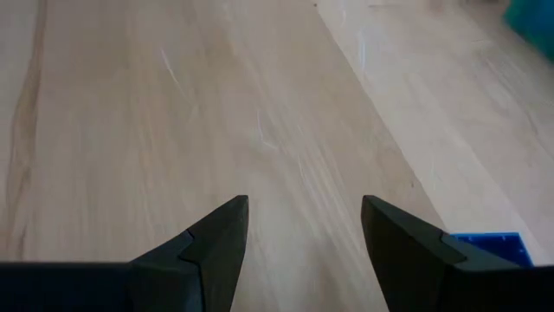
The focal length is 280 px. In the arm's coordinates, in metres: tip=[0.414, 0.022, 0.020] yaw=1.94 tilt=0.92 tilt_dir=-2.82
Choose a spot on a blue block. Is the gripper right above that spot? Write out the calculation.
Blue block: pixel (489, 243)
Spot straight below the gripper: (297, 227)
Error right in the image ≈ 0.080 m
Error up in the image ≈ -0.009 m
Image right, in the arm's axes = (cos(yaw), sin(yaw)) = (cos(1.94), sin(1.94)) = (-0.361, 0.933)
Image up, in the arm's axes = (-sin(yaw), cos(yaw)) = (-0.933, -0.361)
Move = error right × image right + error up × image up = 0.080 × (-0.361, 0.933) + (-0.009) × (-0.933, -0.361) = (-0.020, 0.078) m
Target = tip + move = (0.414, 0.022) + (-0.020, 0.078) = (0.394, 0.100) m
Distance to move = √((-0.020)² + 0.078²) = 0.081 m
Lined up (within 0.02 m)? 0.081 ≥ 0.02, so no
